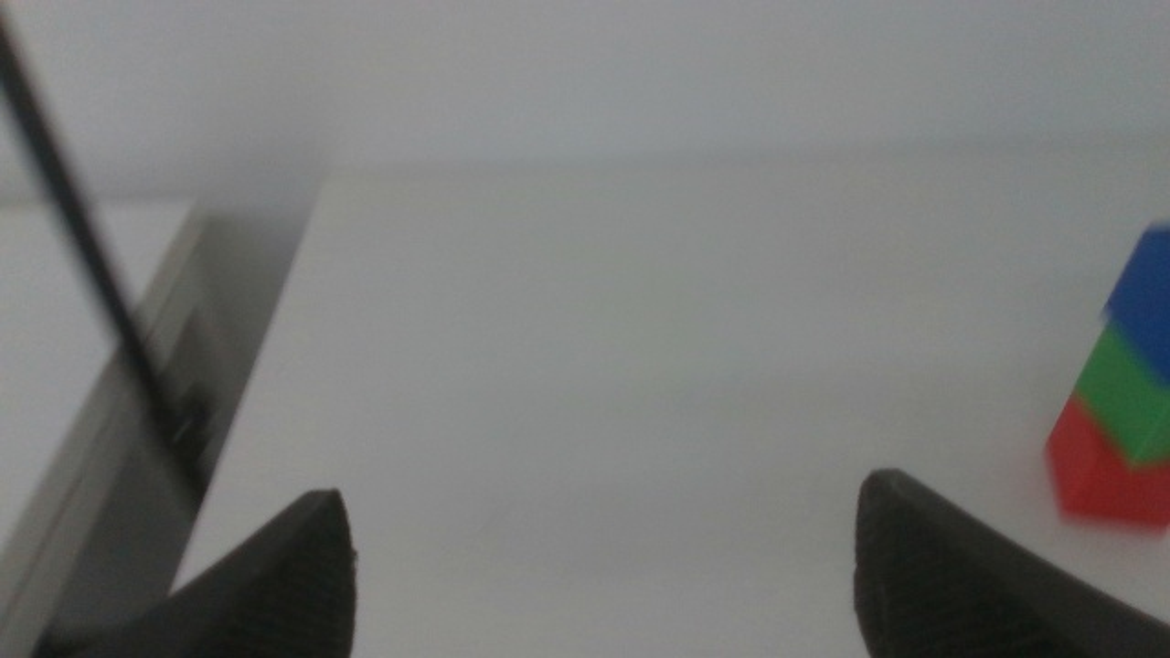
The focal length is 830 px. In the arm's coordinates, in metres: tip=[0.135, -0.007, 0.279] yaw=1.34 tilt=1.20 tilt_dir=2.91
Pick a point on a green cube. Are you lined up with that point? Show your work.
Green cube: at (1123, 393)
Where the gripper would land if lowered vertically: below the picture
Error right in the picture ≈ 0.245 m
Error up in the picture ≈ 0.198 m
Picture right, in the arm's axes = (cos(yaw), sin(yaw)) = (cos(1.34), sin(1.34)) = (0.229, 0.973)
Picture up, in the arm's axes = (-sin(yaw), cos(yaw)) = (-0.973, 0.229)
Move = error right × picture right + error up × picture up = 0.245 × (0.229, 0.973) + 0.198 × (-0.973, 0.229) = (-0.137, 0.284) m
New position = tip + move = (0.135, -0.007) + (-0.137, 0.284) = (-0.002, 0.277) m
Length of the move = √((-0.137)² + 0.284²) = 0.315 m
Lined up (within 0.02 m)? 0.315 ≥ 0.02, so no
